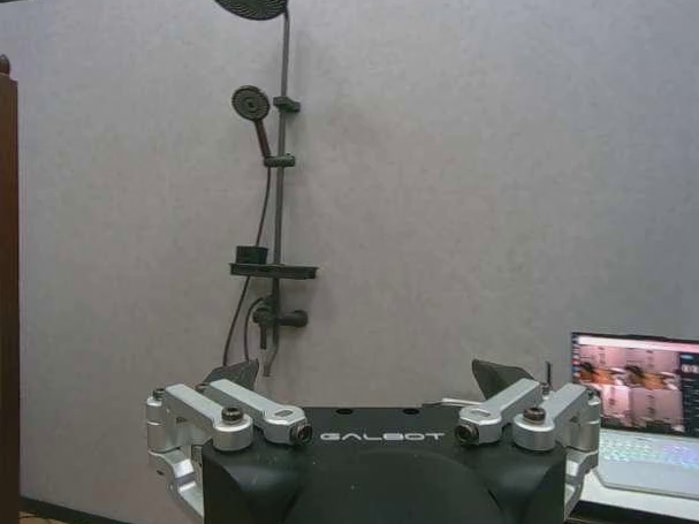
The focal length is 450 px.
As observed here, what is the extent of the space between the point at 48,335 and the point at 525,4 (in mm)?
2169

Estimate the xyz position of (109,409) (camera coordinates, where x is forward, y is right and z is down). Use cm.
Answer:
(180.1, -96.9, 59.7)

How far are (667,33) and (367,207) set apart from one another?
3.153ft

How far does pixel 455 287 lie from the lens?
1415 millimetres

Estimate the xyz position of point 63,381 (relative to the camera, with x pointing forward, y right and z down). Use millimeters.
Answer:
(1866, -1199, 504)

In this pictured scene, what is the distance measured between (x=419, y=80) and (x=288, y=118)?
459 mm

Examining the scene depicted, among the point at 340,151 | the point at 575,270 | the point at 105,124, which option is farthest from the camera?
the point at 105,124

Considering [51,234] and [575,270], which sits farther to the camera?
[51,234]

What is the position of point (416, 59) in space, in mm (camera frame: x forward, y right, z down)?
(1435, 213, -645)

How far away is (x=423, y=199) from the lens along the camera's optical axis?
1437 millimetres

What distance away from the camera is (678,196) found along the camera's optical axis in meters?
1.243

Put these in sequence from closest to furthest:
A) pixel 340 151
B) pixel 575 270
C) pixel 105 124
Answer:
pixel 575 270 → pixel 340 151 → pixel 105 124

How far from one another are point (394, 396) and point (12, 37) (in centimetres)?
217.6

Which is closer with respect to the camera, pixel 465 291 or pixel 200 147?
pixel 465 291

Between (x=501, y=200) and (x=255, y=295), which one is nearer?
(x=501, y=200)

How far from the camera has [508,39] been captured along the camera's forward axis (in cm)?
135.8

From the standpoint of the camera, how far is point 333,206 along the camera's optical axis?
1.522 metres

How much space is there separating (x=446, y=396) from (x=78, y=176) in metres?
1.663

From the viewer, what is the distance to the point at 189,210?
1.675 metres

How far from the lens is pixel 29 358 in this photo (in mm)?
1911

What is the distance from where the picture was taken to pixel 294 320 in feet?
5.002

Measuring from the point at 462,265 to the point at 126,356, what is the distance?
52.74 inches

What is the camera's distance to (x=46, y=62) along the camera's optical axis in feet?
6.118
